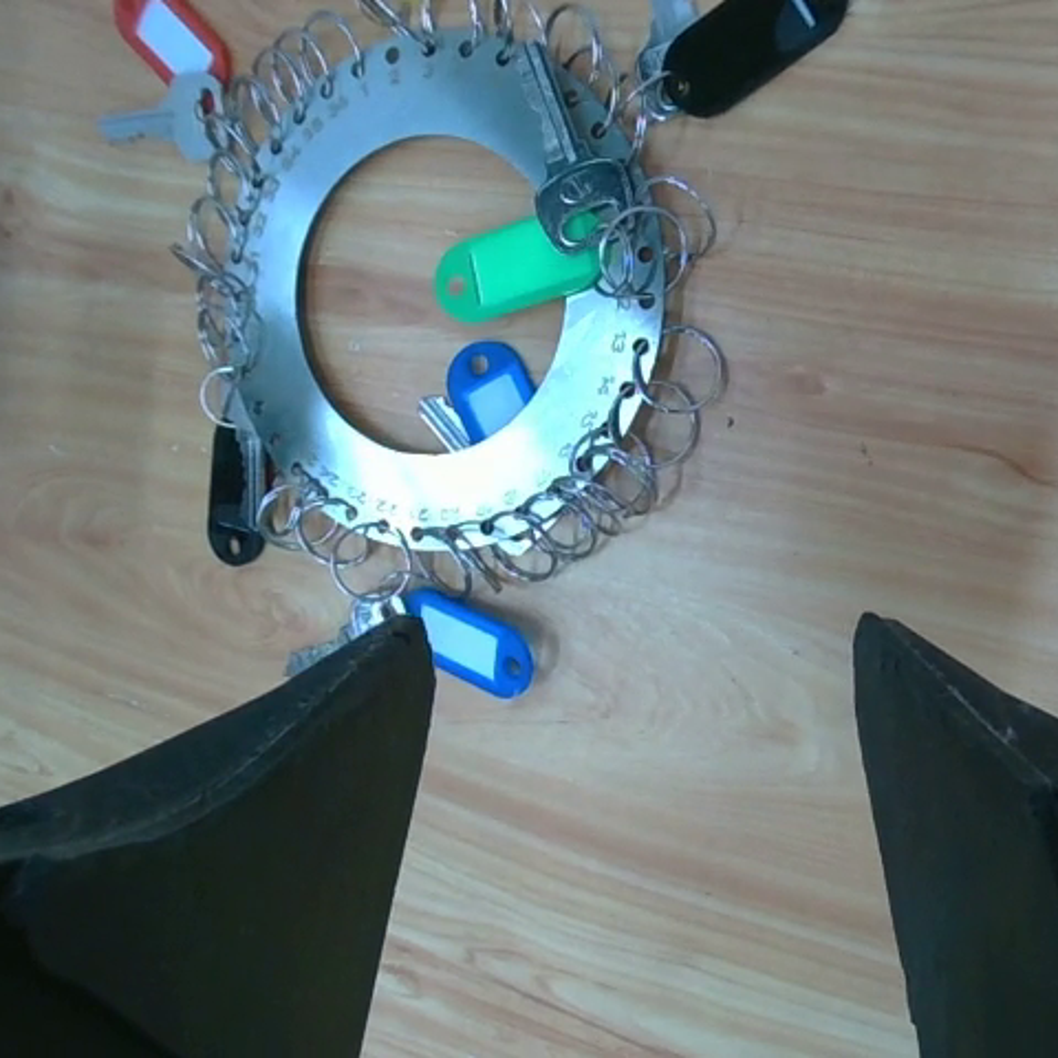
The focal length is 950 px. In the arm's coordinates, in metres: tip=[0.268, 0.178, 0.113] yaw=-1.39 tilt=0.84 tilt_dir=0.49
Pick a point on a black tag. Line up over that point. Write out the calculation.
Black tag: at (746, 42)
Where the gripper would land: (751, 558)
Offset right in the image ≈ 0.001 m
Offset up in the image ≈ 0.126 m
Image right, in the arm's axes = (cos(yaw), sin(yaw)) = (cos(-1.39), sin(-1.39)) = (0.180, -0.984)
Image up, in the arm's axes = (-sin(yaw), cos(yaw)) = (0.984, 0.180)
Move = offset right × image right + offset up × image up = 0.001 × (0.180, -0.984) + 0.126 × (0.984, 0.180) = (0.124, 0.022) m
Goal = tip + move = (0.268, 0.178) + (0.124, 0.022) = (0.392, 0.200) m
Length of the move = √(0.124² + 0.022²) = 0.126 m
Lined up to begin with (within 0.02 m)? 0.126 ≥ 0.02, so no
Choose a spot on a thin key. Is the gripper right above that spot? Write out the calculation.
Thin key: at (175, 120)
Where the gripper would land: (751, 558)
Offset right in the image ≈ -0.176 m
Offset up in the image ≈ 0.129 m
Image right, in the arm's axes = (cos(yaw), sin(yaw)) = (cos(-1.39), sin(-1.39)) = (0.180, -0.984)
Image up, in the arm's axes = (-sin(yaw), cos(yaw)) = (0.984, 0.180)
Move = offset right × image right + offset up × image up = -0.176 × (0.180, -0.984) + 0.129 × (0.984, 0.180) = (0.095, 0.196) m
Goal = tip + move = (0.268, 0.178) + (0.095, 0.196) = (0.363, 0.374) m
Length of the move = √(0.095² + 0.196²) = 0.218 m
Lined up (within 0.02 m)? 0.218 ≥ 0.02, so no
